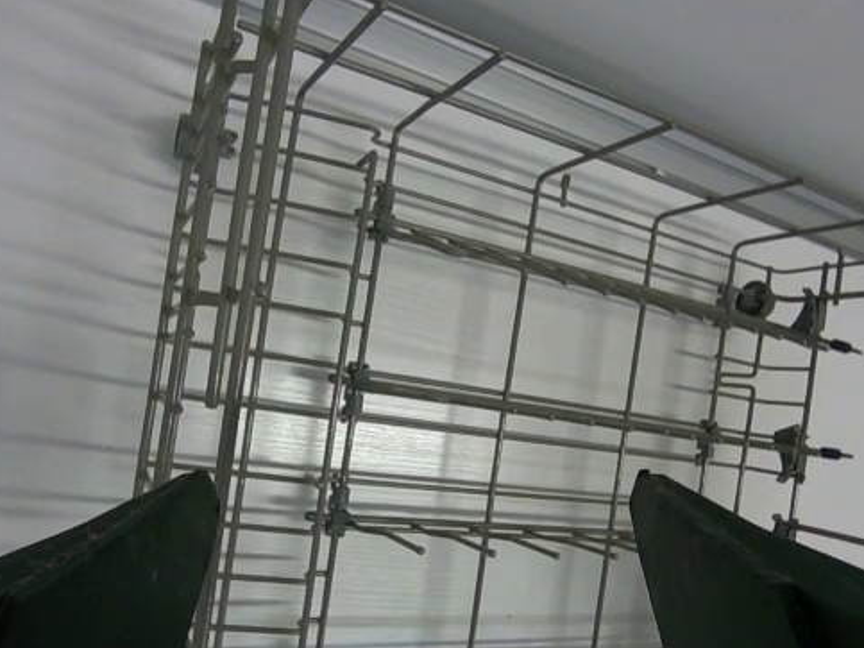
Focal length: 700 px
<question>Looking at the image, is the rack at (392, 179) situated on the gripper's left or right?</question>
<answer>left</answer>
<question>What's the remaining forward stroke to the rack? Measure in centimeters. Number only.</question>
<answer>33.5</answer>
